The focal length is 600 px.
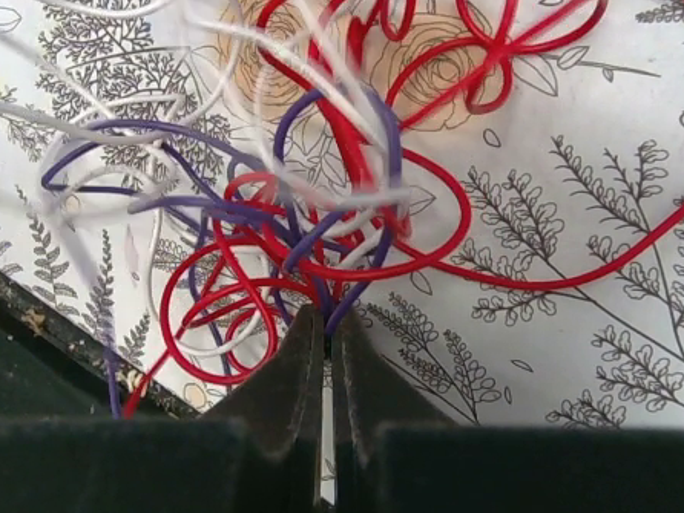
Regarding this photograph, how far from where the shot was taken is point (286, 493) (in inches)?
1.89

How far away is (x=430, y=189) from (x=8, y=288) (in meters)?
0.190

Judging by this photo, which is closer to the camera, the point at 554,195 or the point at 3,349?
the point at 554,195

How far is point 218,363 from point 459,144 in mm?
93

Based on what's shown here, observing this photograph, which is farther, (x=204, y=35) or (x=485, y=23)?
(x=204, y=35)

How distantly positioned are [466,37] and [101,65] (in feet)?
0.364

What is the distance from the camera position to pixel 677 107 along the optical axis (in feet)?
0.375

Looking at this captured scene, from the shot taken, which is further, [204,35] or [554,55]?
[204,35]

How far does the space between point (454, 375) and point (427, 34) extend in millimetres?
79

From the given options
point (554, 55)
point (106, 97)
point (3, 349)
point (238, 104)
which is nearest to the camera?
point (554, 55)

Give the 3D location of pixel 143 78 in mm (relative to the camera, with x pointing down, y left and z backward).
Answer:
(-51, 57, -172)

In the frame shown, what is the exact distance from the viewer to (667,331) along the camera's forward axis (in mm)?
121

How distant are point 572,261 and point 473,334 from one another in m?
0.028

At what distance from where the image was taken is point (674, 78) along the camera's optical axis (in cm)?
11.4

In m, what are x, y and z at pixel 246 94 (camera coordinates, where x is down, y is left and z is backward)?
(-0.043, 0.025, -0.157)

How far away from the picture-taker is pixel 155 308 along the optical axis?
18.3 centimetres

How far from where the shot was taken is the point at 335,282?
0.137 metres

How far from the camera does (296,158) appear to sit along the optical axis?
0.153 metres

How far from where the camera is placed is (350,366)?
10.2cm

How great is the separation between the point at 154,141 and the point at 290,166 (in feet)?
0.154

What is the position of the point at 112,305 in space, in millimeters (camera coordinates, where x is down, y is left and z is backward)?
(16, 73, -191)

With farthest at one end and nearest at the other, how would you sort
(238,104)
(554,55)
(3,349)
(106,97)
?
(3,349) > (106,97) > (238,104) > (554,55)

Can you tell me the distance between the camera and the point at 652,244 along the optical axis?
120 mm
